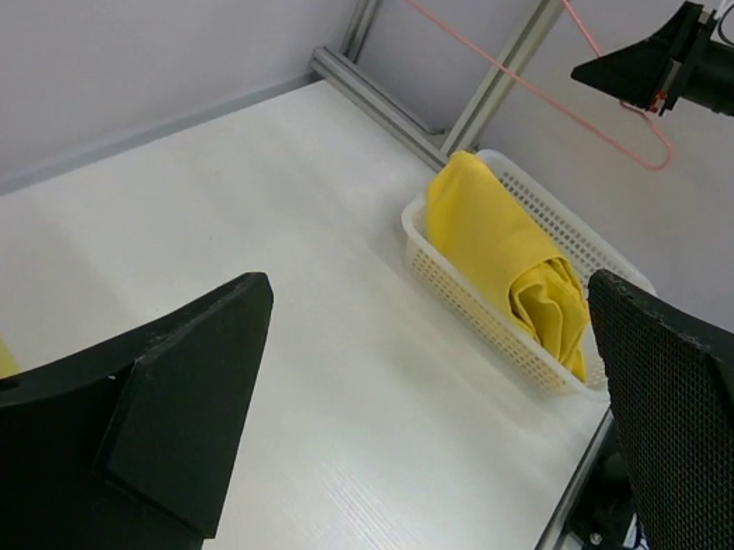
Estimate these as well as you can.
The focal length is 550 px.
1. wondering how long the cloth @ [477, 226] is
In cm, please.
26.5
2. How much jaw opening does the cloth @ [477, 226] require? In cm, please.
10.0
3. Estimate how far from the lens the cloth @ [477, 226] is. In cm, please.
65.4
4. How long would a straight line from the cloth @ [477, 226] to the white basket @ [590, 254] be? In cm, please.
28.5
